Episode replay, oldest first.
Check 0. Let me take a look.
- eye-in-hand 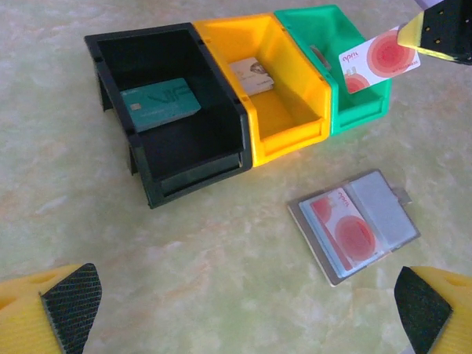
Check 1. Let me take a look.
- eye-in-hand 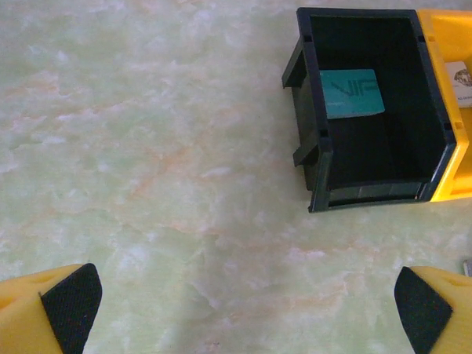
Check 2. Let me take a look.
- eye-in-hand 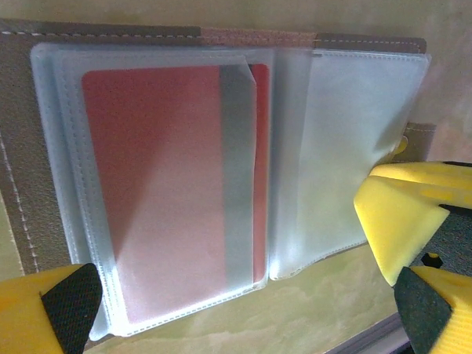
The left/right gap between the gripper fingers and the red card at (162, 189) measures 27mm to the left.
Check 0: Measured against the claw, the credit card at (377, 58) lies right.
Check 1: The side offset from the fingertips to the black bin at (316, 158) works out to 57mm to the right.
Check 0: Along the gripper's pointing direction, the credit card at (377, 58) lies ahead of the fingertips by 309mm.
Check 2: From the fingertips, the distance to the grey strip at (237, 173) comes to 29mm.
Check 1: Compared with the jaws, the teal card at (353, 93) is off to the right.
